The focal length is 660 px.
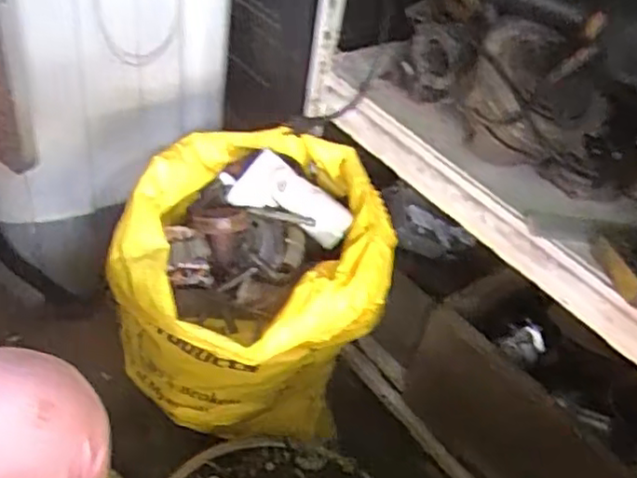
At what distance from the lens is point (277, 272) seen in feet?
2.389

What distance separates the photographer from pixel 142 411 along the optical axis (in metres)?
0.901

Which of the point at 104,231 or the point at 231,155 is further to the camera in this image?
the point at 104,231

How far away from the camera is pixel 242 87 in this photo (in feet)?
3.157

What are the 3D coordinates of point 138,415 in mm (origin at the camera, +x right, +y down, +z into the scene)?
(-251, 245, 898)

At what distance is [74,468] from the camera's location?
1.193 feet

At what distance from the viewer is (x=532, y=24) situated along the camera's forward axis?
668 mm

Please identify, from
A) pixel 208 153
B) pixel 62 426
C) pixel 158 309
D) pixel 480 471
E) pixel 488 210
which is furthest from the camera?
pixel 480 471

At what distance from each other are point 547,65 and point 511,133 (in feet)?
0.311

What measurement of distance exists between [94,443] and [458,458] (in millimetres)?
611

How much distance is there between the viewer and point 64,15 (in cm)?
70.7

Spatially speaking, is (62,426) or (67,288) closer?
(62,426)

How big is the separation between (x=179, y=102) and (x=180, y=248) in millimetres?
237

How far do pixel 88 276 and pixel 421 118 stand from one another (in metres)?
0.516

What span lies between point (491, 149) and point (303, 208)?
0.207m

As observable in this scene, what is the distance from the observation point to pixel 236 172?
789mm

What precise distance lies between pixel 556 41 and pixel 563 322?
0.320 m

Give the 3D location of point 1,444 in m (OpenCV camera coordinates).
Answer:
(-0.173, 0.112, 0.345)

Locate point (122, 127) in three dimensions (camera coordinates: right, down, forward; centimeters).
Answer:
(-24.8, -14.1, 82.2)

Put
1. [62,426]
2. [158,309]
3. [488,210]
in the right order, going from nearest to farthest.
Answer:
[62,426] < [158,309] < [488,210]

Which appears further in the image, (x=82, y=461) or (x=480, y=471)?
(x=480, y=471)

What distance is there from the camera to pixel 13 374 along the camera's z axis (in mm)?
366

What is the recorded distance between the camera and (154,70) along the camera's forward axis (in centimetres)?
79.1
